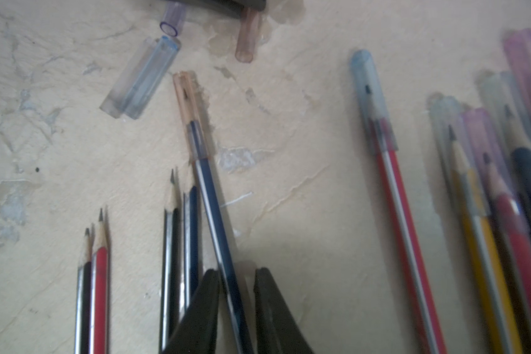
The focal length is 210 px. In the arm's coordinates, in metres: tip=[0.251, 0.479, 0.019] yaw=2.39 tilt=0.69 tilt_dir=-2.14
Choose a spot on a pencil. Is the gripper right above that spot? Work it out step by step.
Pencil: pixel (99, 248)
Going straight down, the gripper lands at: (239, 283)
Offset right in the image ≈ -0.071 m
Offset up in the image ≈ 0.012 m
Image right, in the arm's axes = (cos(yaw), sin(yaw)) = (cos(2.39), sin(2.39)) = (-0.731, 0.683)
Image up, in the arm's axes = (-sin(yaw), cos(yaw)) = (-0.683, -0.731)
Move = offset right × image right + offset up × image up = -0.071 × (-0.731, 0.683) + 0.012 × (-0.683, -0.731) = (0.044, -0.057) m
New position = tip + move = (0.251, 0.479) + (0.044, -0.057) = (0.295, 0.422) m
Distance to move = √(0.044² + (-0.057)²) = 0.072 m
Lined up (within 0.02 m)? 0.072 ≥ 0.02, so no
